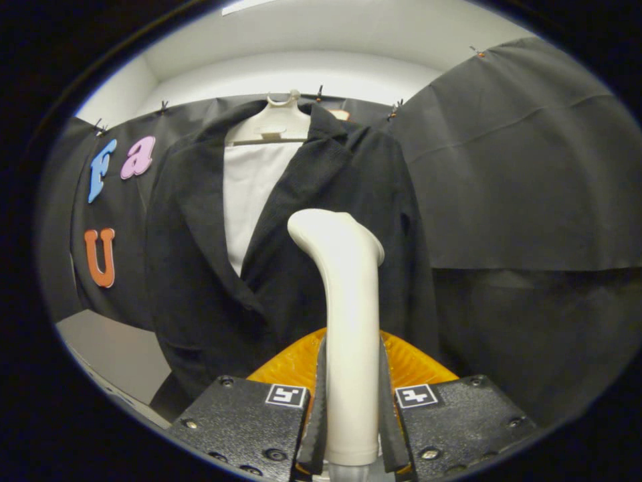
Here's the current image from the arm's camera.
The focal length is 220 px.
(1) Give the depth of the steamer handle near (348, 322) relative to the camera. [centimeters]
Solution: 11.1 cm from the camera.
(2) Give the depth of the black jacket near (204, 268) relative to the camera. [centimeters]
Solution: 22.6 cm from the camera.
(3) Give the depth of the surface at (486, 200) relative to the camera. [centimeters]
Solution: 37.4 cm from the camera.
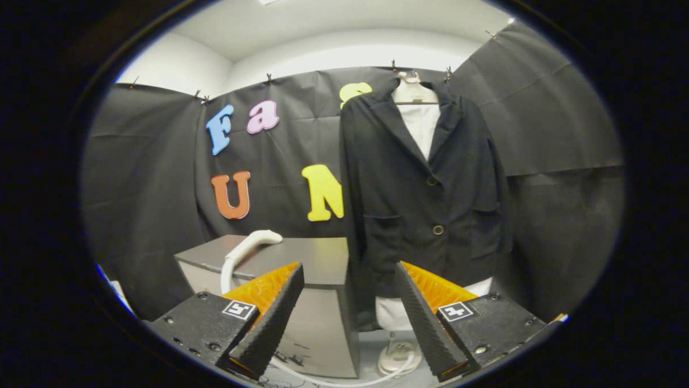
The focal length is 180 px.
(4) Give the depth of the surface at (229, 238) relative to the camera. [centimeters]
Solution: 62.2 cm from the camera.
(5) Give the depth of the white dress form near (418, 119) relative to the camera. [centimeters]
Solution: 40.8 cm from the camera.
(6) Give the depth of the dark blazer near (424, 196) relative to the camera. [centimeters]
Solution: 39.1 cm from the camera.
